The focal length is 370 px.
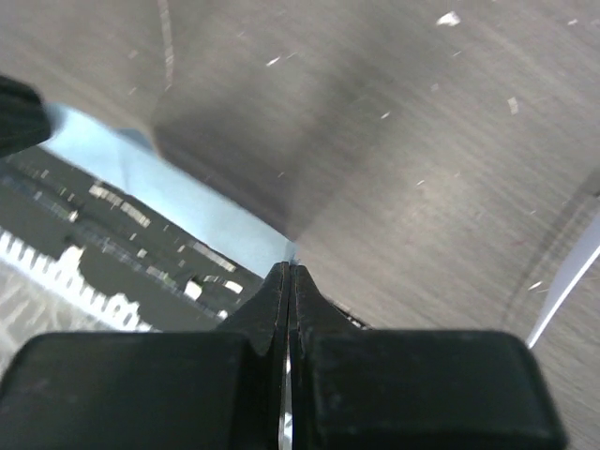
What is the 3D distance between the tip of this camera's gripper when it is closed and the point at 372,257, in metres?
0.128

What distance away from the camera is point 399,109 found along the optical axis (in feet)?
0.759

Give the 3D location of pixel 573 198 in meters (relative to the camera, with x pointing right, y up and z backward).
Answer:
(0.180, 0.020, -0.235)

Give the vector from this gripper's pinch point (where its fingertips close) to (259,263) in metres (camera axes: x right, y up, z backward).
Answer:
(-0.013, 0.003, -0.009)

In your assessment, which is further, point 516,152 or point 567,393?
point 567,393

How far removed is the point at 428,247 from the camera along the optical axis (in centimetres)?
25.6

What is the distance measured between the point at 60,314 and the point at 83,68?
0.653 feet

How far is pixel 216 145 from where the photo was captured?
252 millimetres

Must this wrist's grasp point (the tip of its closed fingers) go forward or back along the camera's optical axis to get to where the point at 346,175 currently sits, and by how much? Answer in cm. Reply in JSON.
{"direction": "forward", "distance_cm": 9.9}

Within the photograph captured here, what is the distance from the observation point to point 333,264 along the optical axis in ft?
0.882

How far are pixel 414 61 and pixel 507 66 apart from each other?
0.178 feet

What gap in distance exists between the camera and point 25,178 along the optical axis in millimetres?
275

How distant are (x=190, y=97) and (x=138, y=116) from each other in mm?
41

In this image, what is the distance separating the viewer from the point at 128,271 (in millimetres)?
288

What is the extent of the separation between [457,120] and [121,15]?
22.4 centimetres

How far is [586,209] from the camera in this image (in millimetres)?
236

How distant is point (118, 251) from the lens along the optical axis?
284 mm

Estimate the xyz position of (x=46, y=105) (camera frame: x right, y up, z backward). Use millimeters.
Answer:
(-88, 44, -129)

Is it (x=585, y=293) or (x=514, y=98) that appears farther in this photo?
(x=585, y=293)

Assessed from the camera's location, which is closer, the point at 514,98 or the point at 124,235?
the point at 514,98

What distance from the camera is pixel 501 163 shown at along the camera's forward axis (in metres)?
0.234

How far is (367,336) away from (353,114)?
22.0 cm

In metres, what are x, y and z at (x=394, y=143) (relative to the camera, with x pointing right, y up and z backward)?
(0.064, 0.055, -0.238)

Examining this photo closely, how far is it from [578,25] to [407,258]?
0.167m

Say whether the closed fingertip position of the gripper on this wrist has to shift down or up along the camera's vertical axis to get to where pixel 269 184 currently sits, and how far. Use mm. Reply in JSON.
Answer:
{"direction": "up", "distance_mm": 49}

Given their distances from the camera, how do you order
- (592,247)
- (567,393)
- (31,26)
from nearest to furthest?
(592,247), (31,26), (567,393)

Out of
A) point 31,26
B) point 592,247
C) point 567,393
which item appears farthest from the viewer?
point 567,393
